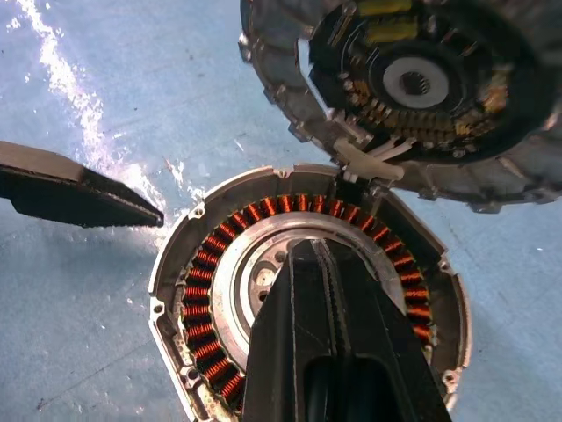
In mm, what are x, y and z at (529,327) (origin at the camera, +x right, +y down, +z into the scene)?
(104, 47, 141)

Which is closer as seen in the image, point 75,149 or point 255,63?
point 255,63

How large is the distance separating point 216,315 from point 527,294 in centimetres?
13.4

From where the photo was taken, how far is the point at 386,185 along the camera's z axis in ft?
0.393

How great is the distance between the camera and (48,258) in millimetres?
142

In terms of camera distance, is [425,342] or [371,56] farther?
[425,342]

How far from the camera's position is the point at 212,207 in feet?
0.384

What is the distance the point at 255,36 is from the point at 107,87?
0.470ft

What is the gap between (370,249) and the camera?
0.376 feet

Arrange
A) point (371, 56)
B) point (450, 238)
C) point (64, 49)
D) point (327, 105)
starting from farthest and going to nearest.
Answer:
point (64, 49), point (450, 238), point (327, 105), point (371, 56)

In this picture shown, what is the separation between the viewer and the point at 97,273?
140 millimetres

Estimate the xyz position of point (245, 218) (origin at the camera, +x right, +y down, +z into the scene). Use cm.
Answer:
(-1.1, 0.2, 11.9)

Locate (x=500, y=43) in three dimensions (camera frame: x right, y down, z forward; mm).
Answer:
(43, -32, 65)

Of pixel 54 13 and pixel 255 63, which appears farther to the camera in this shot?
pixel 54 13

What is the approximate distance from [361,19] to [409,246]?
0.234 ft

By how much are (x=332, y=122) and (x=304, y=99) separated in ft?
0.038

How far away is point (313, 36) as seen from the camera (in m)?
0.086

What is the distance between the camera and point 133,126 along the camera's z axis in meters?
0.182

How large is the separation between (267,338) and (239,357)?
0.047 metres

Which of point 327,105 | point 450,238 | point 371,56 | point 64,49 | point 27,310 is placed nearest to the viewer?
point 371,56

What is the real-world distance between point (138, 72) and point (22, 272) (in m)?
0.128

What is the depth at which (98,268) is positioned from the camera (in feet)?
0.463

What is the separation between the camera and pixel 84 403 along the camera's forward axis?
4.60 inches
